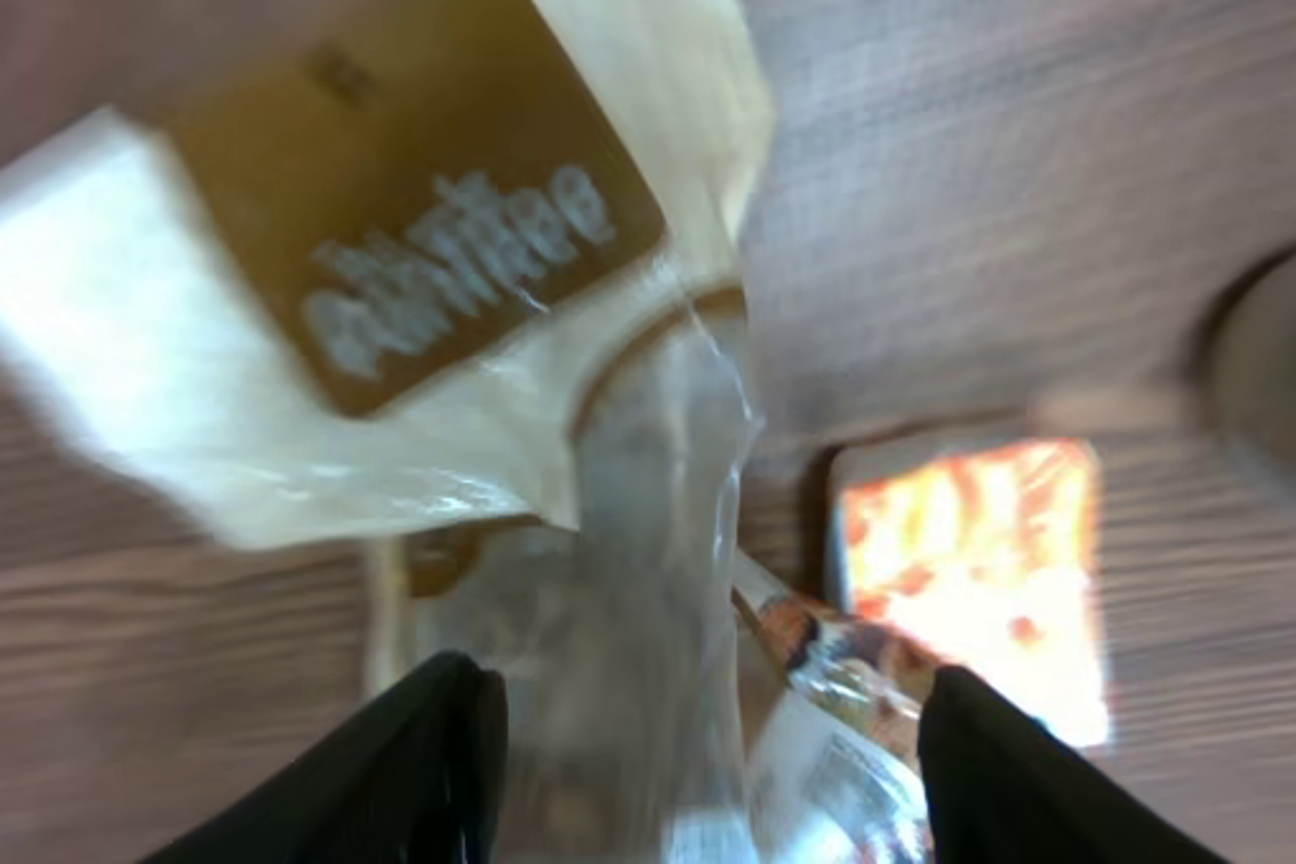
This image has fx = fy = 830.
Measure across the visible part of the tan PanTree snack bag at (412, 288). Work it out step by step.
True size ≈ 17.2 cm
Edges: (61, 433), (766, 143)
Size in the image = √((766 − 61)² + (433 − 143)²) = 762 px
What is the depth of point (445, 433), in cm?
17.2
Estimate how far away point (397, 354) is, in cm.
16.6
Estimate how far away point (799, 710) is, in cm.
15.7
